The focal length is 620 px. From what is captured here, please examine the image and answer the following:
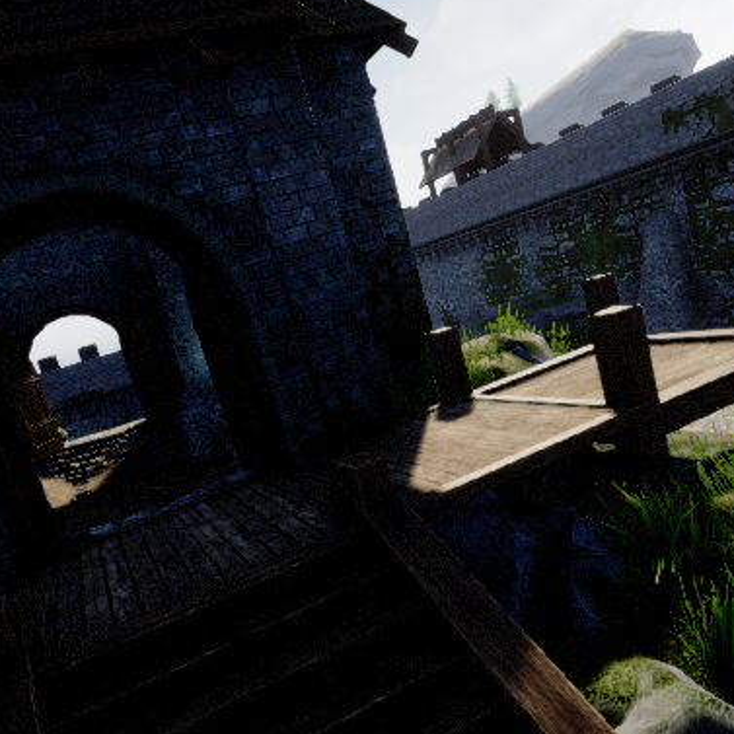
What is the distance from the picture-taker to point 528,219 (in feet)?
123

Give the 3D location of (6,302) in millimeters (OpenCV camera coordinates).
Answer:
(-9770, -1725, 16068)

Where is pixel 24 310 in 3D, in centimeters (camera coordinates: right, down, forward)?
(-938, -153, 1625)

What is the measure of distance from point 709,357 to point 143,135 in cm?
717

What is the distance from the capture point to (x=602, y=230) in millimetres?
33316

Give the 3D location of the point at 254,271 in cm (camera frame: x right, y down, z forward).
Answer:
(-137, -111, 742)

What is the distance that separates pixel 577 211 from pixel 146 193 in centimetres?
3089

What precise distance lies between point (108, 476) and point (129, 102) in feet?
36.9

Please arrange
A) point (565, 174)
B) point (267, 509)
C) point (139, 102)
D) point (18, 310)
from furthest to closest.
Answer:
1. point (565, 174)
2. point (18, 310)
3. point (139, 102)
4. point (267, 509)

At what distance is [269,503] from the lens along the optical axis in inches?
254

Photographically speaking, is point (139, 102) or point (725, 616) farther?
point (139, 102)

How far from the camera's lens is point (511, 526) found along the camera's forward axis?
5.69 meters

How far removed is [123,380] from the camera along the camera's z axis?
42.4m

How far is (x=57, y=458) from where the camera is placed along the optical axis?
16.4 meters

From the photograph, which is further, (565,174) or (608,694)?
(565,174)

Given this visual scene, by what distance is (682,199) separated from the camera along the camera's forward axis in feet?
96.4

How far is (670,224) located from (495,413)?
84.8ft

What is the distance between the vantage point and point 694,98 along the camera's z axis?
2730 centimetres

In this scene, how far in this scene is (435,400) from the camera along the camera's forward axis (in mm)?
10263

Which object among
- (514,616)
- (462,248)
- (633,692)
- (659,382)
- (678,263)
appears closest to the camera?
(633,692)

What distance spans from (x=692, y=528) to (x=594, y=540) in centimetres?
79

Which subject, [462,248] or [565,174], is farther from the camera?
[462,248]

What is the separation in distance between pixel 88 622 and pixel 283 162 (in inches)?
215
